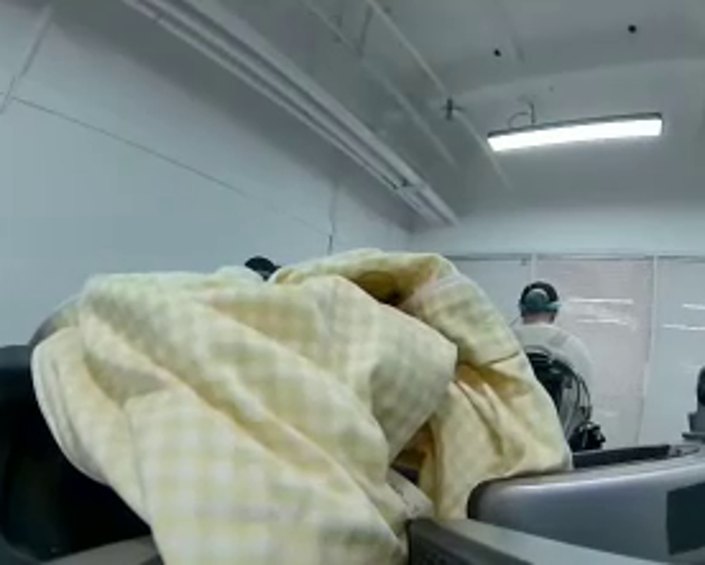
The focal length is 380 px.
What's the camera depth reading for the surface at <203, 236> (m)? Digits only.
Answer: 2.23
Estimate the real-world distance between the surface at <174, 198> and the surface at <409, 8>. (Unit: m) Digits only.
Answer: 2.18
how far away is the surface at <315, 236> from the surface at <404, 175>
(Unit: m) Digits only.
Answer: 0.88
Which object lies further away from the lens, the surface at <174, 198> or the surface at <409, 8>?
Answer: surface at <409, 8>
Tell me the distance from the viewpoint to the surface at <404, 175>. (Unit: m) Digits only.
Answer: 3.14
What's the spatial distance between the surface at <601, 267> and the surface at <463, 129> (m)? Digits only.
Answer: 1.81
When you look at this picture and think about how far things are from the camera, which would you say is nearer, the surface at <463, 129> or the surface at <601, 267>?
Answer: surface at <601, 267>
